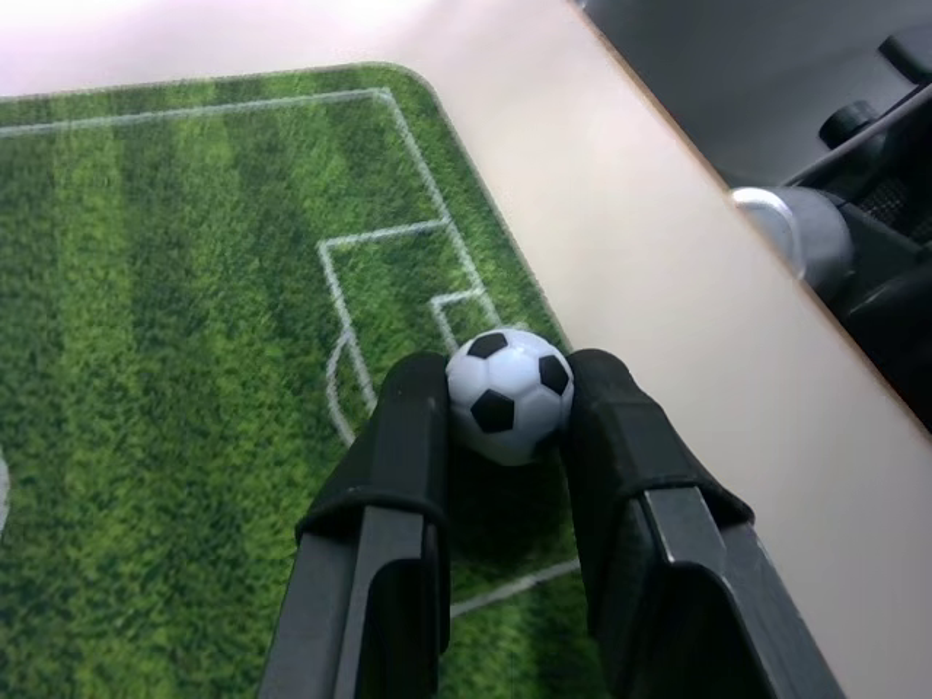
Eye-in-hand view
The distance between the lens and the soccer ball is 83 mm.
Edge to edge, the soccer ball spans 20 mm.
